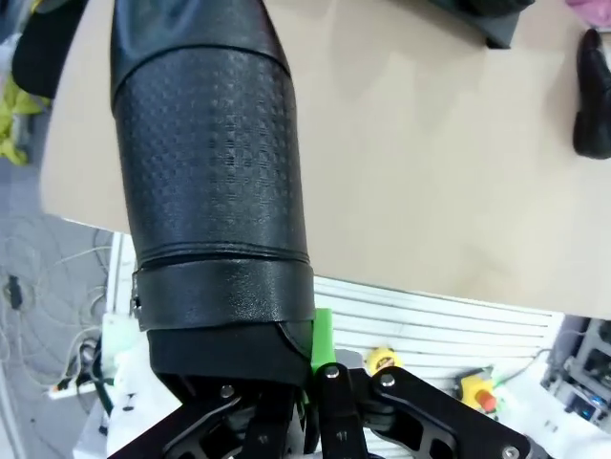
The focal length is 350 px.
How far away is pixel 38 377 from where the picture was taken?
1207mm

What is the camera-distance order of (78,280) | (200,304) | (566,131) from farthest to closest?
(78,280), (566,131), (200,304)

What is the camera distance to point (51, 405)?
1.243 meters

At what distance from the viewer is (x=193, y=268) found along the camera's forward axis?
10.0 centimetres

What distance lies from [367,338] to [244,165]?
57.3 cm

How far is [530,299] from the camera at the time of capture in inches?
20.46

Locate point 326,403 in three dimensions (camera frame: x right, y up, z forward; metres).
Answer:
(0.006, -0.050, 0.095)

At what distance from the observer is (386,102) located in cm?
39.7

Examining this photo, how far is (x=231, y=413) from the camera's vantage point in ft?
0.319

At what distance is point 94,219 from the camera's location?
0.354 metres

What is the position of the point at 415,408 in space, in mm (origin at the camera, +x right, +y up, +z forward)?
(31, -50, 88)

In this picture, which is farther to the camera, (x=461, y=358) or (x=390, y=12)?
(x=461, y=358)

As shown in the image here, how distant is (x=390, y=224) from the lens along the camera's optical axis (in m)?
0.431

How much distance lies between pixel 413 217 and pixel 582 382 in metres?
2.428

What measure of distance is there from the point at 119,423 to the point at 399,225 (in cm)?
42.8

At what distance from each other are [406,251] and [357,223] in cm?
8.0

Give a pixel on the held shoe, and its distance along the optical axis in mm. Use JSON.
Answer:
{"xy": [210, 191], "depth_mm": 101}

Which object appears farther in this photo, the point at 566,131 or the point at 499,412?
the point at 499,412
